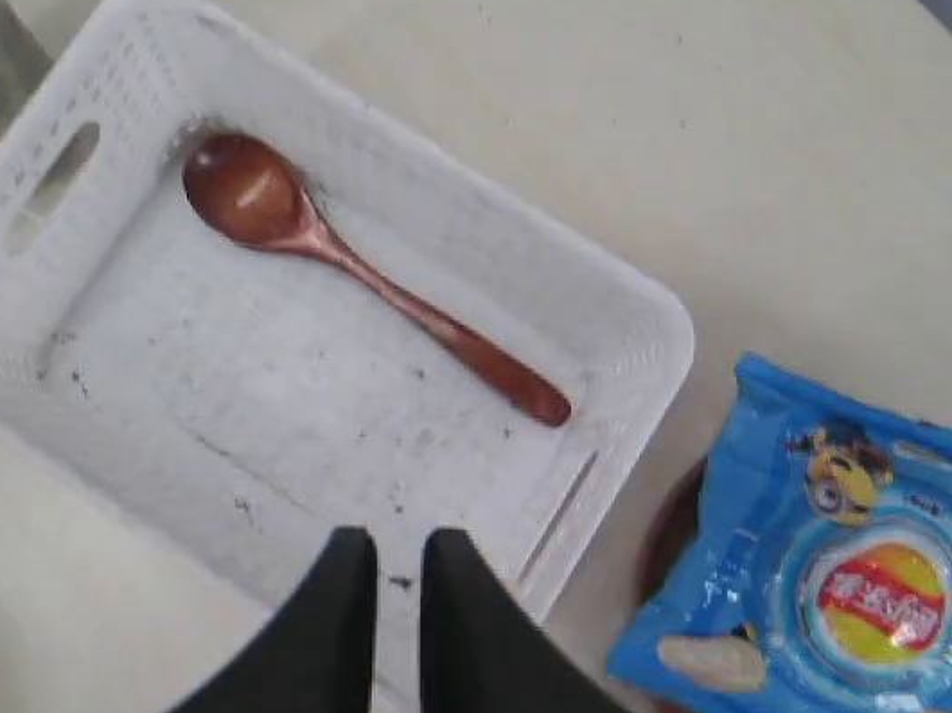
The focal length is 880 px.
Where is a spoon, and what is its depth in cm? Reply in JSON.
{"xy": [246, 191], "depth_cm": 34.5}
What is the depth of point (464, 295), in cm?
35.8
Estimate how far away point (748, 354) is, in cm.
31.8
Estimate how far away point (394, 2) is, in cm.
37.8
